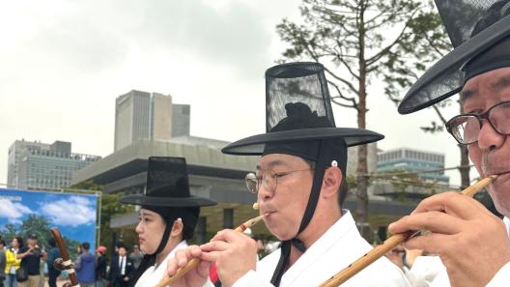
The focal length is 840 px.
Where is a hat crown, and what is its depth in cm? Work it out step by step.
Position in the image: (297, 98)
Opposite edges: (285, 64), (309, 128)
Apparent size = √((309 - 285)² + (128 - 64)²) = 68 px
Real size ≈ 11.3 cm
Distance = focal length × real size / apparent size = 840 × 11.3 / 68 = 139.6 cm
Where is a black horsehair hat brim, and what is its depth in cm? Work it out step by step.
Position in the image: (300, 136)
Opposite edges: (221, 150), (382, 134)
Apparent size = √((382 - 221)² + (150 - 134)²) = 162 px
Real size ≈ 25.7 cm
Distance = focal length × real size / apparent size = 840 × 25.7 / 162 = 133.3 cm
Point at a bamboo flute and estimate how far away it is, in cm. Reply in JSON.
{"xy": [368, 258], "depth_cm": 88.2}
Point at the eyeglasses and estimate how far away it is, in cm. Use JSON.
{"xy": [503, 116], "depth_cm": 89.5}
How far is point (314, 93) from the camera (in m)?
1.376
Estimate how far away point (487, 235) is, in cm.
81.1
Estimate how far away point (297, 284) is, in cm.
125.8
